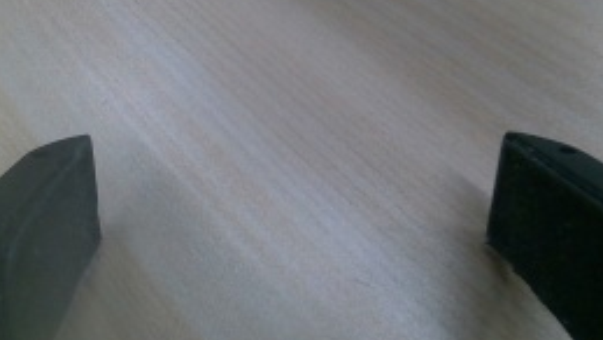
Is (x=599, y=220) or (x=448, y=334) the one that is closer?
(x=599, y=220)

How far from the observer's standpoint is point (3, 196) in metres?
0.07

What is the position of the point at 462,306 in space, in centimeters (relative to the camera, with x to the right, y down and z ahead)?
(3.0, 2.6, 10.2)

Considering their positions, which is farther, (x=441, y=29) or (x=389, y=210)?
(x=441, y=29)

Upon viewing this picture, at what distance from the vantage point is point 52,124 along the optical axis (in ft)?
0.36

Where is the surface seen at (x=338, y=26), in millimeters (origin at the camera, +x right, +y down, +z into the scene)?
(9, -37, 128)

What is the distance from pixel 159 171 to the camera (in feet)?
0.35

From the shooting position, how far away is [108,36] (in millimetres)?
122

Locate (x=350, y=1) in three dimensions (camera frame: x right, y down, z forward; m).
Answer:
(0.013, -0.044, 0.132)

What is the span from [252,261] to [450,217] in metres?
0.04

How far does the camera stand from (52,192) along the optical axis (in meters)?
0.07

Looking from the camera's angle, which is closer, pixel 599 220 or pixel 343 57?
pixel 599 220

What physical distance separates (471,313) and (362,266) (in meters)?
0.02

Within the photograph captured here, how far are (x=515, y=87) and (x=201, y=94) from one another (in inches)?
2.92

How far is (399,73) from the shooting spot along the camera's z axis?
123mm

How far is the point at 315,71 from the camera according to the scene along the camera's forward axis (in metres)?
0.12

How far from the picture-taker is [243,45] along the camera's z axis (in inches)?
4.86

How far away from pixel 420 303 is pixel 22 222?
0.07 meters

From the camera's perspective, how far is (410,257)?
4.13 inches

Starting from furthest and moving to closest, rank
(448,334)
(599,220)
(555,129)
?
1. (555,129)
2. (448,334)
3. (599,220)

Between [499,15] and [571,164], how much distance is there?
6.7 cm

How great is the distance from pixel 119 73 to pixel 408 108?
0.227 ft

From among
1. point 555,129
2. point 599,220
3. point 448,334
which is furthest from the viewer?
point 555,129
